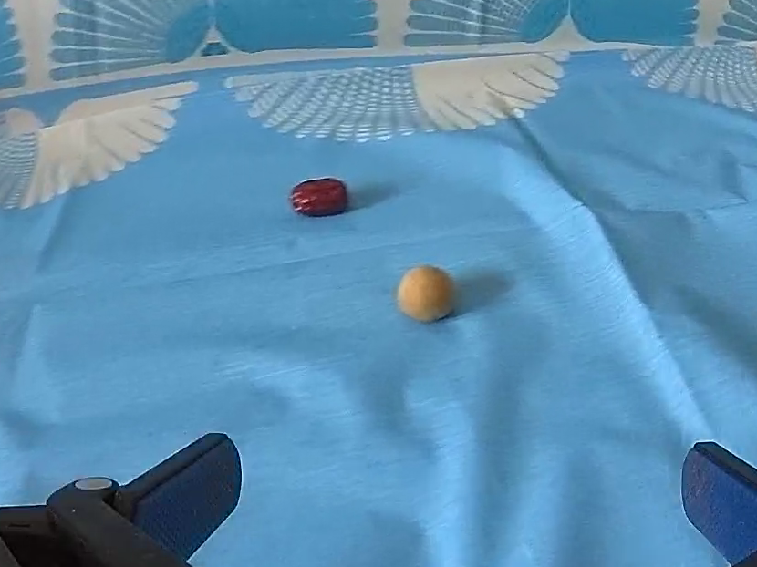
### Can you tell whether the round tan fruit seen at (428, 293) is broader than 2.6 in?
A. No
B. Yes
A. No

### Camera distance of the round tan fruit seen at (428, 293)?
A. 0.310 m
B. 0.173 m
A. 0.310 m

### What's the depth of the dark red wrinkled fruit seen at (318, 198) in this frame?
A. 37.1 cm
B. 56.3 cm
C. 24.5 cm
A. 37.1 cm

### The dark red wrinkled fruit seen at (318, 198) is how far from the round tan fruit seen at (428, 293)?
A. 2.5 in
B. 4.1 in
B. 4.1 in

